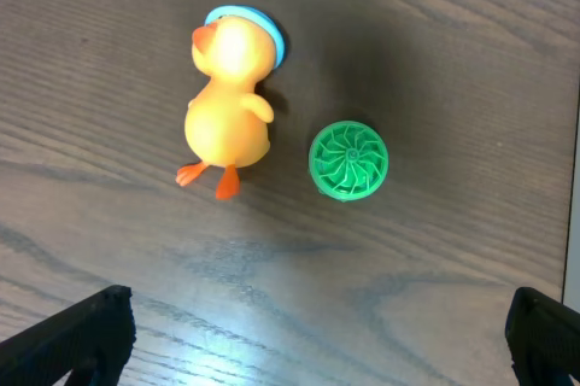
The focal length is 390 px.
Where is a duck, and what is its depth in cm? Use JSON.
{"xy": [238, 46], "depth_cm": 23.6}
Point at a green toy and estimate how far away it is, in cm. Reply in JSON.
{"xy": [349, 151], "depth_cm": 24.9}
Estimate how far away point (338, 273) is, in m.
0.265
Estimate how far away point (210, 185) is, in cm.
26.7
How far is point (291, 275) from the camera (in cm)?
26.2
